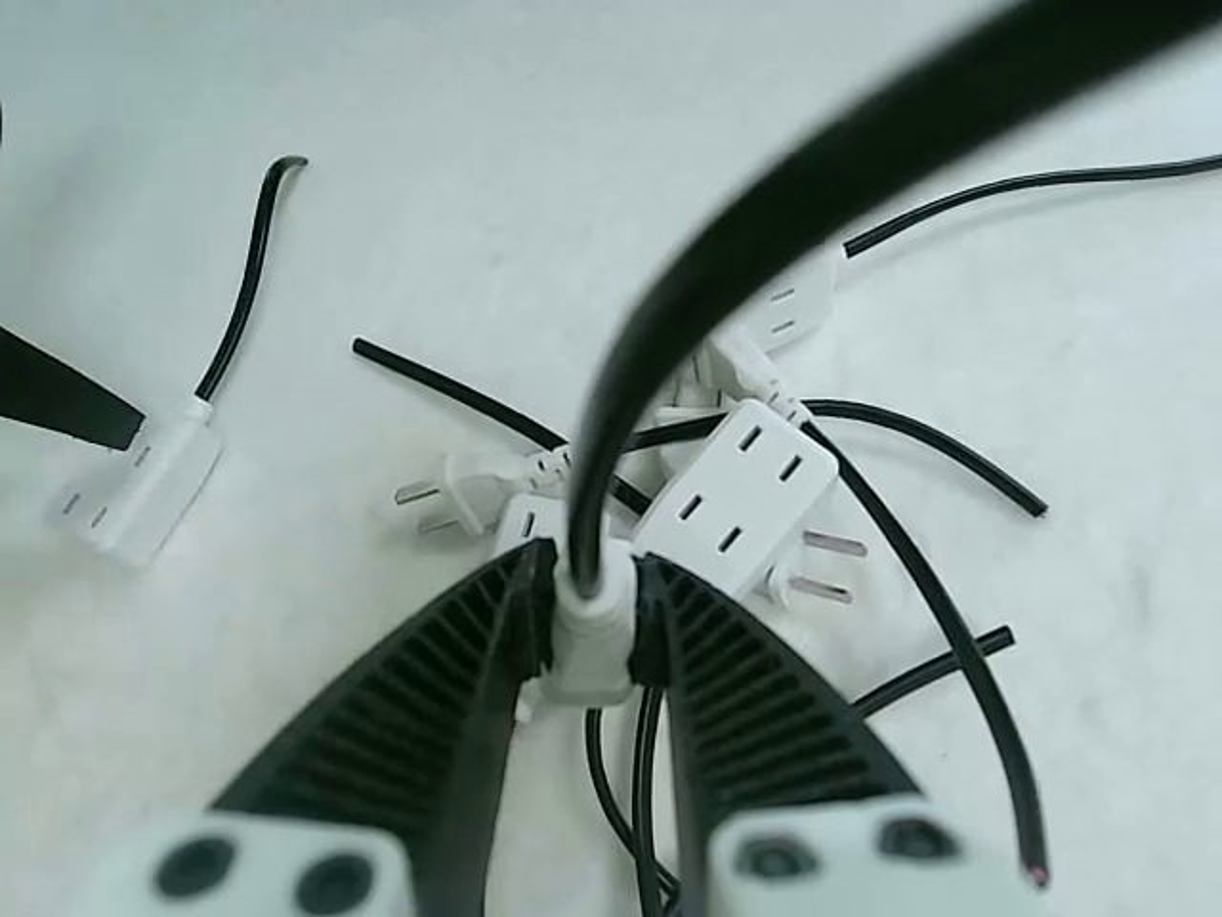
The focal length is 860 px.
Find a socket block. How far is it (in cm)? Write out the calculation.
Position in the image: (736, 493)
Edge pixels: (688, 464), (789, 543)
Apparent size = √((789 - 688)² + (543 - 464)²) = 128 px
Actual size ≈ 2.9 cm
Depth = focal length · actual size / apparent size = 860 · 2.9 / 128 = 19.5 cm
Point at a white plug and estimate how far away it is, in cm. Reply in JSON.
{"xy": [583, 640], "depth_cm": 12.2}
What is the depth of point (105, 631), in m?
0.26
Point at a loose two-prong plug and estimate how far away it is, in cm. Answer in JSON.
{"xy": [461, 501], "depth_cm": 23.6}
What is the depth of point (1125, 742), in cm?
19.4
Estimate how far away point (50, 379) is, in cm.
20.9
